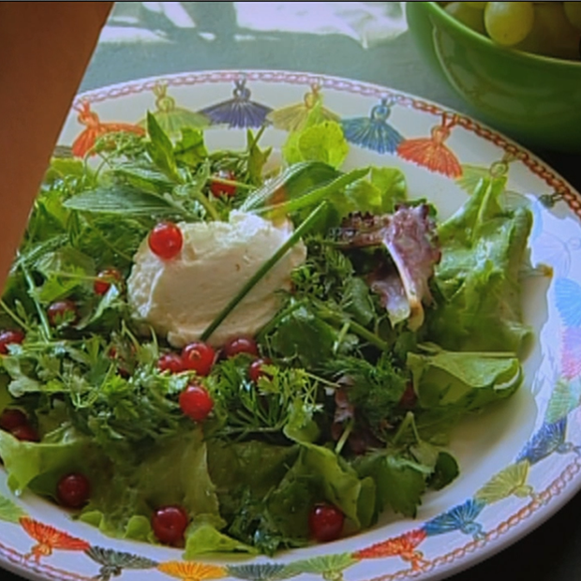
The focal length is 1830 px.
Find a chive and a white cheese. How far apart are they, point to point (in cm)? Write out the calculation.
Chive: pixel (264, 270), depth ~ 59.9 cm
White cheese: pixel (214, 278), depth ~ 60.2 cm
Gap across the image ~ 1.7 cm
Depth gap = 60.2 - 59.9 = 0.3 cm
Distance = sqrt(gap across the image**2 + depth gap**2) = sqrt(1.7**2 + 0.3**2) = 1.7 cm
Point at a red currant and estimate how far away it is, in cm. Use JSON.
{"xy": [325, 523], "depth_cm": 55.1}
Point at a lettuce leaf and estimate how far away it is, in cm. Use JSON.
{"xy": [482, 275], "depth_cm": 61.4}
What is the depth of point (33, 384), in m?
0.576
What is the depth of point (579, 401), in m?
0.574
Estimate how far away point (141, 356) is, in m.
0.582
